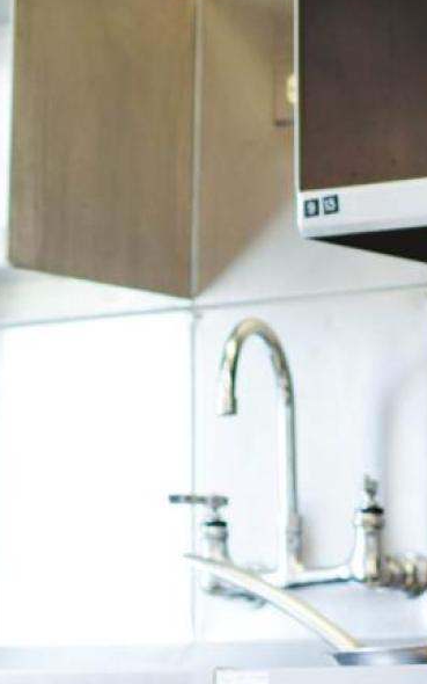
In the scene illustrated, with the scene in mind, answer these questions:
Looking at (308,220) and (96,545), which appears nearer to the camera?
(308,220)

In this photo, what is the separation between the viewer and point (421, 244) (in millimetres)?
3233

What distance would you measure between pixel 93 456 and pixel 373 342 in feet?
1.63

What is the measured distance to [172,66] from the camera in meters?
3.70

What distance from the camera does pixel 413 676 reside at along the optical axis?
247cm

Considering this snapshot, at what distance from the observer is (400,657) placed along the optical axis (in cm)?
263

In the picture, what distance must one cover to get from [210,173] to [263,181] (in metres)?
0.10

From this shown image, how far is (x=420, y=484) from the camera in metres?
3.39

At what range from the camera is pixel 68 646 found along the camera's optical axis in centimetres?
365

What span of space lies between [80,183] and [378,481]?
61cm

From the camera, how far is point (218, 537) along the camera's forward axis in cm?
348

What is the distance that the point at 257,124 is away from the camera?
3.65m

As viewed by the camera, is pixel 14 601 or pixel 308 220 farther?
pixel 14 601

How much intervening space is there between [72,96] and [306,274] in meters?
0.42

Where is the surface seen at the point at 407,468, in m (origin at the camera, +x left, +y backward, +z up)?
(-0.27, -3.41, -0.18)

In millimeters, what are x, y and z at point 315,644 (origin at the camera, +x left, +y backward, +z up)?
(-142, -3428, -420)

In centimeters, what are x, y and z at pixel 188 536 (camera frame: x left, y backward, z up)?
(4, -359, -28)

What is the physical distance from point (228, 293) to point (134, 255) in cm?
15

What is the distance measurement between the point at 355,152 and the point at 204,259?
0.48 metres

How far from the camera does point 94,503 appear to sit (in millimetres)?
3688
